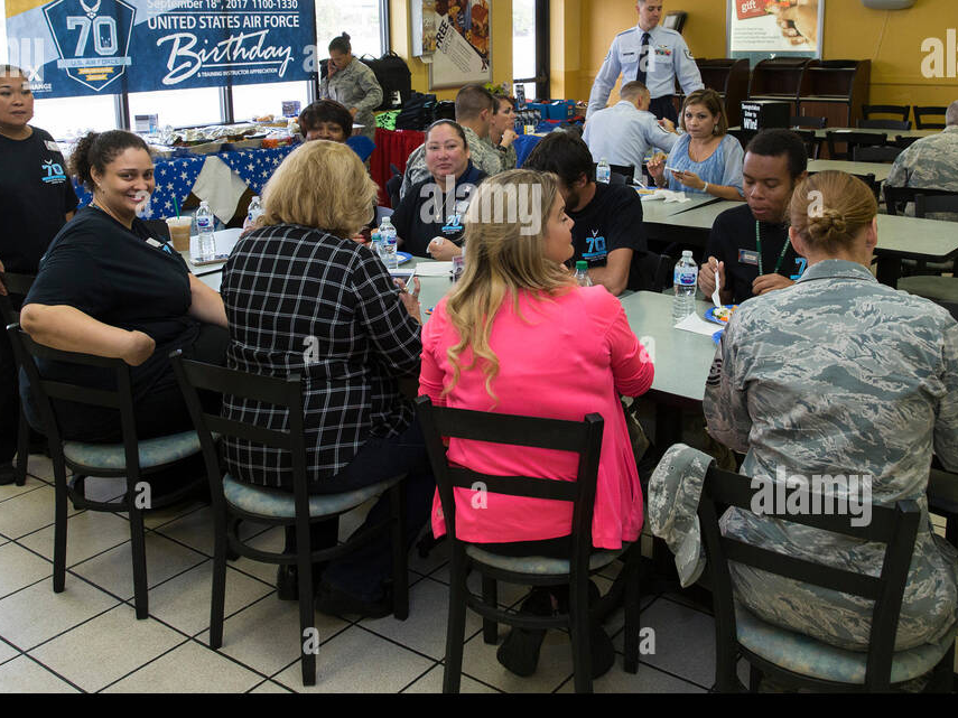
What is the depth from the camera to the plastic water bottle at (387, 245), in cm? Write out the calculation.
Opposite edges: (384, 216), (389, 268)
True size parallel to the image plane ≈ 21.2 cm
Apparent size = √((389 - 384)² + (268 - 216)²) = 52 px
Focal length ≈ 980 px
Depth = focal length · true size / apparent size = 980 · 21.2 / 52 = 399.5 cm
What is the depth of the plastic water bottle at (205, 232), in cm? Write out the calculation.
Opposite edges: (202, 201), (204, 262)
True size parallel to the image plane ≈ 26.9 cm
Apparent size = √((204 - 202)² + (262 - 201)²) = 61 px
Depth = focal length · true size / apparent size = 980 · 26.9 / 61 = 432.2 cm
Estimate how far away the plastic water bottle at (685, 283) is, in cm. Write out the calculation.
Opposite edges: (686, 251), (684, 318)
True size parallel to the image plane ≈ 23.1 cm
Apparent size = √((686 - 684)² + (318 - 251)²) = 67 px
Depth = focal length · true size / apparent size = 980 · 23.1 / 67 = 337.9 cm
